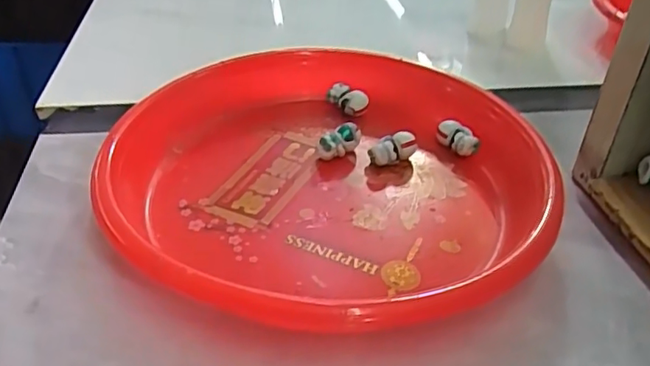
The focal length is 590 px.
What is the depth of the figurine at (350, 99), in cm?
33.4
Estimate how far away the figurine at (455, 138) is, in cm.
30.7
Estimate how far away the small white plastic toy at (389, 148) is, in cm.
29.5
